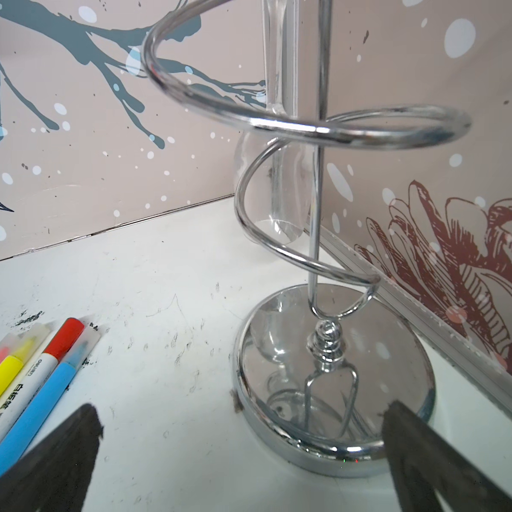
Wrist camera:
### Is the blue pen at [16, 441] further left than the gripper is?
yes

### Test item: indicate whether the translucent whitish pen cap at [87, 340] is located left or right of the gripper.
I'd say left.

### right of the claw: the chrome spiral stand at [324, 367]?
yes

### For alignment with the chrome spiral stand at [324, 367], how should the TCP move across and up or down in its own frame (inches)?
You'd move 2.4 inches right and 3.1 inches down.

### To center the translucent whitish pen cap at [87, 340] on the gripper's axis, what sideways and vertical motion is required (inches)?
Go 5.6 inches left and 3.8 inches down.

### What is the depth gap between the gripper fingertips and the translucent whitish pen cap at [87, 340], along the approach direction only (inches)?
I'd say 5.5 inches.

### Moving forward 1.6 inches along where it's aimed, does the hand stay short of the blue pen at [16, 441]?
yes

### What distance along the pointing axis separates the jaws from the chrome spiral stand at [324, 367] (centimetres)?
Close to 9.4 centimetres.

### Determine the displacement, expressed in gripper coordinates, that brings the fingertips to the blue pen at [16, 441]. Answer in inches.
Move 6.2 inches left, 4.4 inches down and 2.4 inches forward.

